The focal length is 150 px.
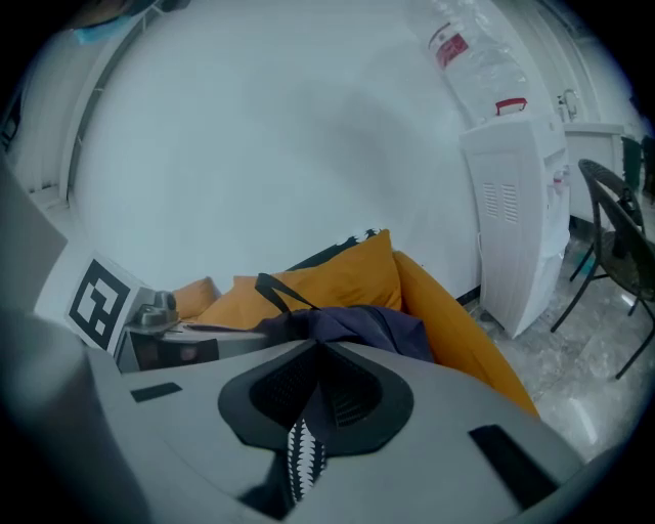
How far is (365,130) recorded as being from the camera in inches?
16.12

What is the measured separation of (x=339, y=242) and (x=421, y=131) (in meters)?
0.504

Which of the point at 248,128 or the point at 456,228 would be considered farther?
the point at 456,228

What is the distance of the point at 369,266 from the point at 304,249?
28.9cm

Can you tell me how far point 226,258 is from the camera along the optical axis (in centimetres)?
62.2

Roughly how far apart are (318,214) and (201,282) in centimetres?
65.8

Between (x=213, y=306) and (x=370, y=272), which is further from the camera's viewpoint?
(x=213, y=306)

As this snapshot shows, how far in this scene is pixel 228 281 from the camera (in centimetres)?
67.3

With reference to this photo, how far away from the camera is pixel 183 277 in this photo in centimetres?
68.5

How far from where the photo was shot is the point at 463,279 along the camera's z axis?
61.3cm

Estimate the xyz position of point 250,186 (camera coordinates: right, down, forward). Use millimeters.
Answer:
(-271, -271, 498)

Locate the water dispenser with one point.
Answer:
[514,220]

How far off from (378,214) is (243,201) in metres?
0.500

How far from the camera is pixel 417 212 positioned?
20.05 inches

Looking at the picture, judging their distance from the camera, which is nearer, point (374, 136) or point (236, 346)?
point (236, 346)

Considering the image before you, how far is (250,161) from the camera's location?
459 mm

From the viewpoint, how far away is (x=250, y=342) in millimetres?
121

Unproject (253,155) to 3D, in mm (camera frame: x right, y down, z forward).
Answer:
(-251, -373, 451)
